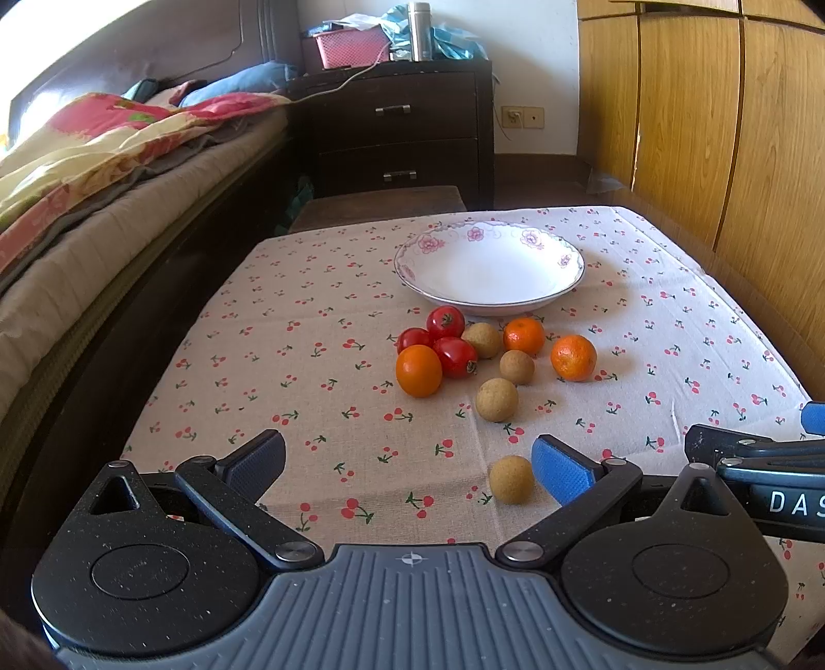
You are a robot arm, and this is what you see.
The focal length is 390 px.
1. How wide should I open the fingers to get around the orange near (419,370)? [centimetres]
3.2cm
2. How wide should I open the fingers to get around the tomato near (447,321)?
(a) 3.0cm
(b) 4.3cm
a
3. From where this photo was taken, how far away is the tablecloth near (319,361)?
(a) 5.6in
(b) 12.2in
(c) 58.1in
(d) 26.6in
b
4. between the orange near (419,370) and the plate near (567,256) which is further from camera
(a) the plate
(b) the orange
a
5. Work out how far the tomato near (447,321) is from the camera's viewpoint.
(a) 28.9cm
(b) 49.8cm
a
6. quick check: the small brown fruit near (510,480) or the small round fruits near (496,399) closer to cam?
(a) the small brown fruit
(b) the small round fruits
a
